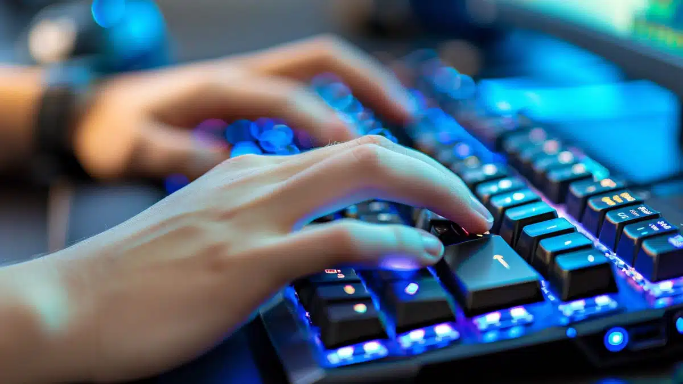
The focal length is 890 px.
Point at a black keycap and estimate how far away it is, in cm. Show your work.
Position in the image: (488, 275)
Edge pixels: (438, 263), (539, 289)
Size in pixels = sqrt((539 - 438)^2 + (289 - 263)^2) = 104 px
Actual size ≈ 3.2 cm
Distance from the camera = focal length * actual size / size in pixels = 890 * 3.2 / 104 = 27.4 cm
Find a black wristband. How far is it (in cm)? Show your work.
Position in the image: (59, 123)
Edge pixels: (48, 183), (69, 64)
Size in pixels = sqrt((69 - 48)^2 + (183 - 64)^2) = 121 px
Actual size ≈ 5.6 cm
Distance from the camera = focal length * actual size / size in pixels = 890 * 5.6 / 121 = 41.2 cm
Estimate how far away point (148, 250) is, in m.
0.288
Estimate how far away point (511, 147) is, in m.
0.351
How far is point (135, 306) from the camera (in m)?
0.277
